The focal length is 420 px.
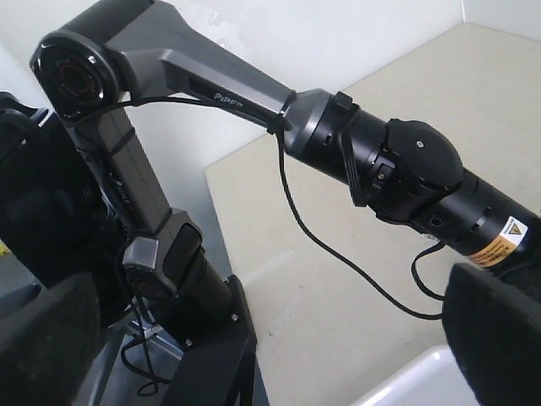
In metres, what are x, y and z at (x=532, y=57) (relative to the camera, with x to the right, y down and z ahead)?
(0.510, -0.246, 0.815)

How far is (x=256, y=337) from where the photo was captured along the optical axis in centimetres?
57.1

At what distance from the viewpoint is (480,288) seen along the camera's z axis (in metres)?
0.102

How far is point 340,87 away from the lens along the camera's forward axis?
100.9 cm

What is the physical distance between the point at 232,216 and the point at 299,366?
35.7cm

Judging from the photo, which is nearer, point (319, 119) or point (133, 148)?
point (319, 119)

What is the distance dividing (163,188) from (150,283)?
20.38 inches

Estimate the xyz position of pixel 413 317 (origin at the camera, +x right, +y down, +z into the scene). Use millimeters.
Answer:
(174, 159, 503)

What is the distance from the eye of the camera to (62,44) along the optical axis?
0.322 m

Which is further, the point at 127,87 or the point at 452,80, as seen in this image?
the point at 452,80

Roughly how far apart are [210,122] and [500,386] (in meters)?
0.898

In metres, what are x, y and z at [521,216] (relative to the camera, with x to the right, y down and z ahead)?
(0.195, 0.025, 0.324)

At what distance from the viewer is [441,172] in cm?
31.3

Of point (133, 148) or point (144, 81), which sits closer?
point (144, 81)

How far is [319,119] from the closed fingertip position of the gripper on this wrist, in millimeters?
225

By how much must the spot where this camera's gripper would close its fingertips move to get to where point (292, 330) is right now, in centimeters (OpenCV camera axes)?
(3.0, 16.0, 43.7)

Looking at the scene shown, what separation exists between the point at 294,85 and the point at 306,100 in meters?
0.652

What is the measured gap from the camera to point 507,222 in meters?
0.320

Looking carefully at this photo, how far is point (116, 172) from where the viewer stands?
1.364 feet

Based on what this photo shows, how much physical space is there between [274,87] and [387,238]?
0.358 meters

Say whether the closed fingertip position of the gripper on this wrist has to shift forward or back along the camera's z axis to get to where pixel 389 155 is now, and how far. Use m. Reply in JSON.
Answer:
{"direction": "forward", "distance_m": 0.199}

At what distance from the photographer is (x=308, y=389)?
0.487m

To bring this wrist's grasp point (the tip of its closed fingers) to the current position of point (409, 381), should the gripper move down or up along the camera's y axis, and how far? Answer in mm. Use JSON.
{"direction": "down", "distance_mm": 176}

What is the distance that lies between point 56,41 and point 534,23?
87.4cm

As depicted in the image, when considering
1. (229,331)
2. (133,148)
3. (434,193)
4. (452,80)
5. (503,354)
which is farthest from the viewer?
(452,80)

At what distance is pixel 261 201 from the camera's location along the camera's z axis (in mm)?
812

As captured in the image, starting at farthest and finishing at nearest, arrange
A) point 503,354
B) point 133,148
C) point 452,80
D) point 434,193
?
point 452,80
point 133,148
point 434,193
point 503,354
